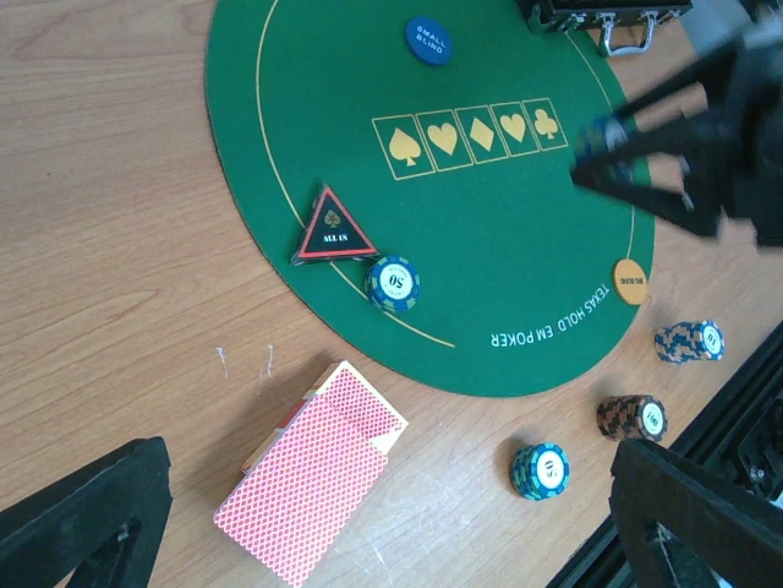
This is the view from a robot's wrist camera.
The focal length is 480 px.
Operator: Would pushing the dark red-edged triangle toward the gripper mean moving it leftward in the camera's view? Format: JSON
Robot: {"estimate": "no"}
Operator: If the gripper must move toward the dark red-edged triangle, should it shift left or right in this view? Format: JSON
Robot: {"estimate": "left"}
